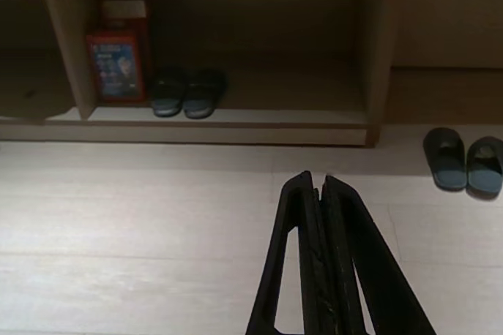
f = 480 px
Q1. depth from camera for the slipper at column 444, row 147
Measure in feet.
A1. 4.2 feet

Q2. Measured side to side, is the slipper at column 444, row 147 larger than 0.2 feet? Yes or no?
A2. Yes

